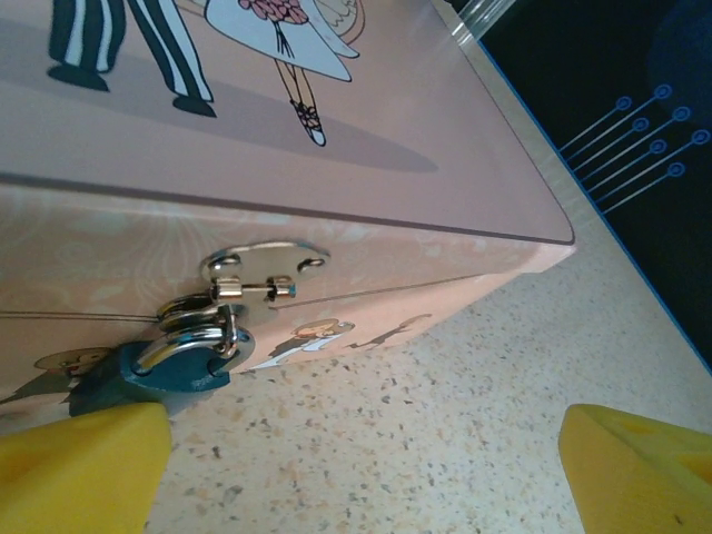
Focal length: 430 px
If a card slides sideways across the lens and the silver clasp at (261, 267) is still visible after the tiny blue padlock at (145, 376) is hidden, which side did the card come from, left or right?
left
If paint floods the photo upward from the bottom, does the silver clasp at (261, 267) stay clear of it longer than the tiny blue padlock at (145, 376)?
yes
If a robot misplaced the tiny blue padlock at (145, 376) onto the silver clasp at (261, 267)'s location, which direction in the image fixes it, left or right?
left
